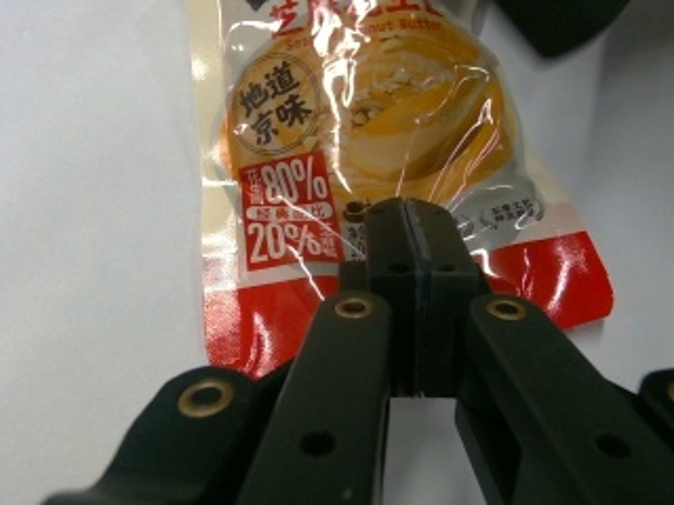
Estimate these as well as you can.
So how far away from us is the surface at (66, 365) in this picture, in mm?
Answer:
106 mm
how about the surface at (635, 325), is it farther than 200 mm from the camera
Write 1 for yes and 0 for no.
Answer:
0
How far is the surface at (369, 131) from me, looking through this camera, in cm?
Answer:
11.3 cm
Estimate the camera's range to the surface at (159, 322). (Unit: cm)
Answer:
11.0 cm
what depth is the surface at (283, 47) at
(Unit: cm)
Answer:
12.4 cm
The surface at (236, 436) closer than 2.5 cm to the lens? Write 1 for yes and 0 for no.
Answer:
0
